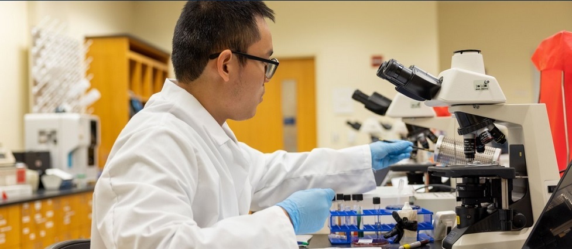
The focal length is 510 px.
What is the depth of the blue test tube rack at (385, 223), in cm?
146.7
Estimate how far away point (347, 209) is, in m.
1.547
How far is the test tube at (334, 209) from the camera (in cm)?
148.0
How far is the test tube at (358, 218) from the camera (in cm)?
148.1
